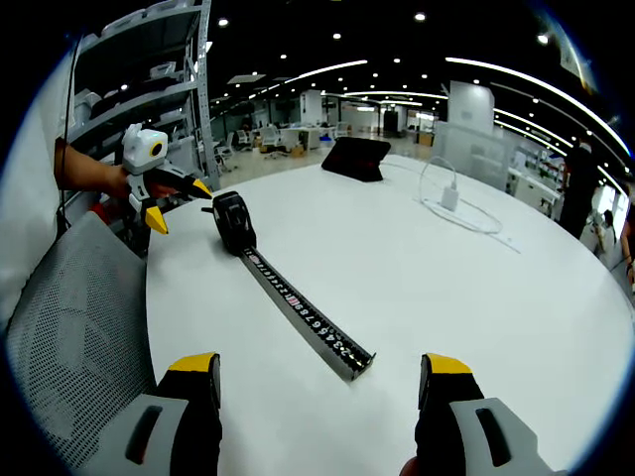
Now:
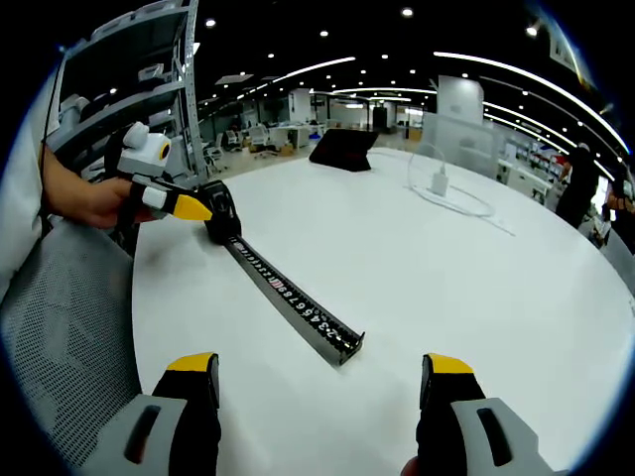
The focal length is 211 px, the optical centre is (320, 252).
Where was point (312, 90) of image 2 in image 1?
[323, 92]
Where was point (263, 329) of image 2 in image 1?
[280, 345]
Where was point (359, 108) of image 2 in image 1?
[370, 111]
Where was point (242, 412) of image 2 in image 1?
[260, 421]
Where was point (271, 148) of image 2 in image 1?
[281, 149]
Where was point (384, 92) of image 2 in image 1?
[395, 96]
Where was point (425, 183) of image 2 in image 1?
[435, 197]
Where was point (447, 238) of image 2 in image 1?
[456, 257]
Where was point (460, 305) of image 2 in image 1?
[464, 326]
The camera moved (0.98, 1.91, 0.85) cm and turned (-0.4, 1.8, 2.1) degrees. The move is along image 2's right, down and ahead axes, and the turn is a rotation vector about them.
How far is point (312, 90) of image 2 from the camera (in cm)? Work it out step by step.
Match in image 1: (323, 92)
Lens distortion: too large to triangulate
Depth ~ 461.5 cm
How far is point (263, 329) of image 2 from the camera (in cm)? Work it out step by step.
Match in image 1: (280, 345)
Lens distortion: too large to triangulate
Depth ~ 17.2 cm
